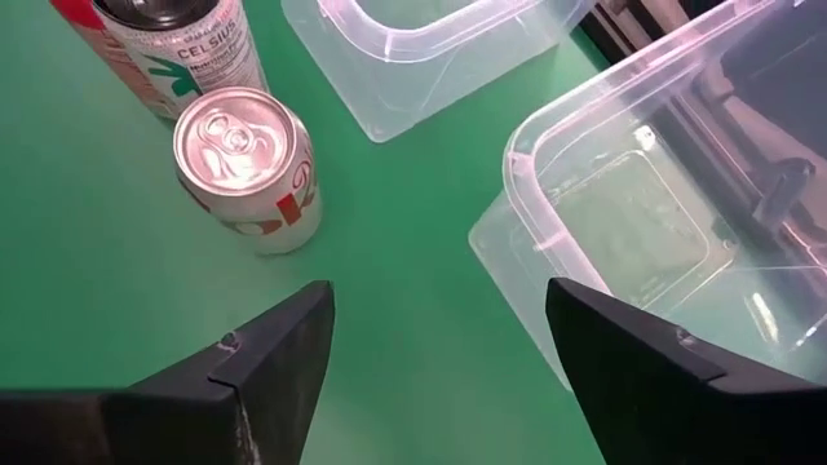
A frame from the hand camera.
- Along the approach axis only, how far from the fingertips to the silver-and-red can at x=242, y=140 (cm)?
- roughly 10.1 centimeters
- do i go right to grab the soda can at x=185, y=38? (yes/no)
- no
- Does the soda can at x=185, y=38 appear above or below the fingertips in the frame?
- above
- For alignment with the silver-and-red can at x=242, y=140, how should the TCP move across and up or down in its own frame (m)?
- 0.090 meters to the left, then 0.028 meters up
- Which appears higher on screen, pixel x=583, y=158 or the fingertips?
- pixel x=583, y=158
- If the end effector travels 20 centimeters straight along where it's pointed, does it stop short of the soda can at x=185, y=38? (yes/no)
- no
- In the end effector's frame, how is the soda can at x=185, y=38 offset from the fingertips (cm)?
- 10.6 centimeters to the left, then 7.1 centimeters up, then 9.5 centimeters forward
